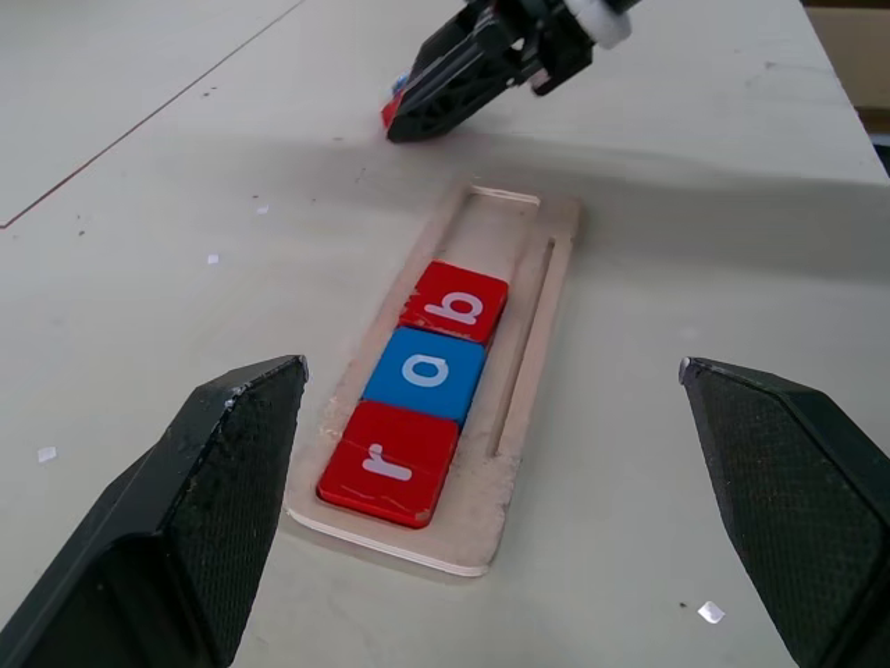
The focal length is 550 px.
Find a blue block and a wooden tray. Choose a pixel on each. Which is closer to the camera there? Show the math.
Blue block: pixel (427, 372), depth ~ 17.1 cm
Wooden tray: pixel (515, 237), depth ~ 23.1 cm
Comparison: 17.1 < 23.1
Closer to the camera: blue block
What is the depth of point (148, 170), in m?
0.261
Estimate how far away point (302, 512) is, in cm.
14.6
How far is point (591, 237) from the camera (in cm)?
23.3
